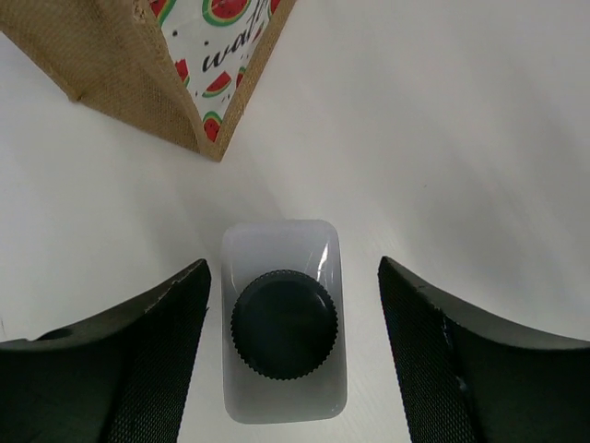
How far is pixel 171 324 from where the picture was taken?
0.10 meters

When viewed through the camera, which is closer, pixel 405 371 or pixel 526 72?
pixel 405 371

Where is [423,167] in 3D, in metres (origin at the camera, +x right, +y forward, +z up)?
(0.108, 0.309, 0.049)

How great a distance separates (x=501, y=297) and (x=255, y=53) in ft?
0.92

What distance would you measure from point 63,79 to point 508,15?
392 mm

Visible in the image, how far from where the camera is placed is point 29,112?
0.953 feet

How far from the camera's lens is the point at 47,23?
0.21m

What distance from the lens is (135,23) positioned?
149mm

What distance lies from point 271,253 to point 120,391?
71 mm

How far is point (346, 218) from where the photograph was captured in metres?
0.30

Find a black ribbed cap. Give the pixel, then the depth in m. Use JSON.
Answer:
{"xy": [284, 318], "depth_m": 0.117}

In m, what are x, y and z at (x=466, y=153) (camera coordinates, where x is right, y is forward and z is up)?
(0.148, 0.314, 0.062)

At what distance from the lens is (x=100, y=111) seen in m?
0.29

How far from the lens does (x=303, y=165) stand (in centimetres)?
30.1

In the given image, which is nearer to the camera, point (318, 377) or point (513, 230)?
point (318, 377)

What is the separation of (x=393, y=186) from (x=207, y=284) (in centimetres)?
20.4

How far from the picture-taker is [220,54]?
22.2 cm

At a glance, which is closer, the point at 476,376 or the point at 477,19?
the point at 476,376
